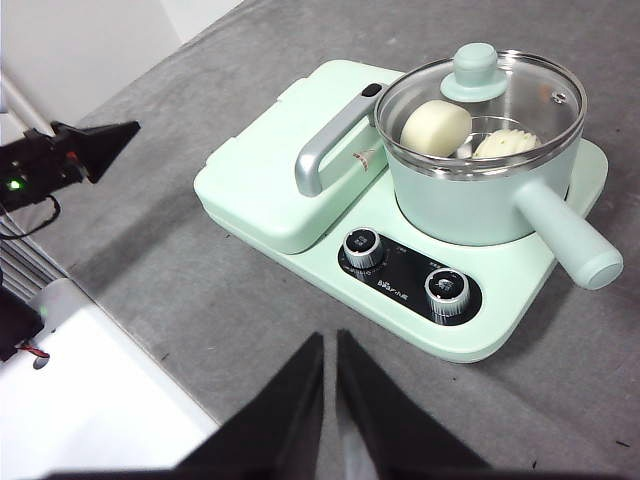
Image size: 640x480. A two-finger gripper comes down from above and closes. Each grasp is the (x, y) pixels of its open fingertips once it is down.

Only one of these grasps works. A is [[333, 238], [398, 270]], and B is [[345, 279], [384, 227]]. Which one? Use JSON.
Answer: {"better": "A", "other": "blocked"}

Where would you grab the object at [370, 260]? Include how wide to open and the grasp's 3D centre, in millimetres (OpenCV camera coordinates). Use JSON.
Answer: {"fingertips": [[353, 222], [376, 286]], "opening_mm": 76, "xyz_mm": [32, 13, 401]}

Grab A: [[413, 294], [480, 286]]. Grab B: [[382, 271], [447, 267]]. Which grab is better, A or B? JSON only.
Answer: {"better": "A", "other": "slips"}

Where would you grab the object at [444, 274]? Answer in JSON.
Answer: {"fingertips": [[412, 296], [483, 293]]}

